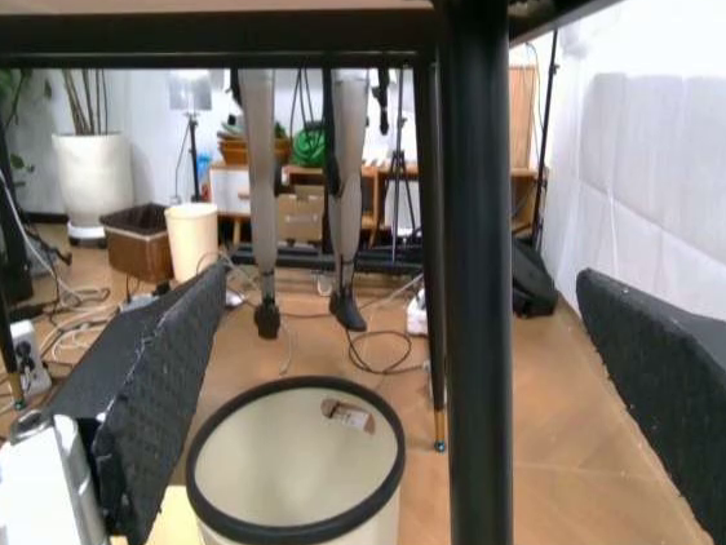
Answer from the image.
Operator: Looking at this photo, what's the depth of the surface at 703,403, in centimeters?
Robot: 8.4cm
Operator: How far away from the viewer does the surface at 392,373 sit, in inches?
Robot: 56.1in
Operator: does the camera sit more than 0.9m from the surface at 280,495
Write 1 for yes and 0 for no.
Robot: 0
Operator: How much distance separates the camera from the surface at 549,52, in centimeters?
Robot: 198.4cm
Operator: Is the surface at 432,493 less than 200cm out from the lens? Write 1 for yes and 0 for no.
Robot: 1
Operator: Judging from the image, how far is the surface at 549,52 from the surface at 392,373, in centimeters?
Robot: 142.2cm
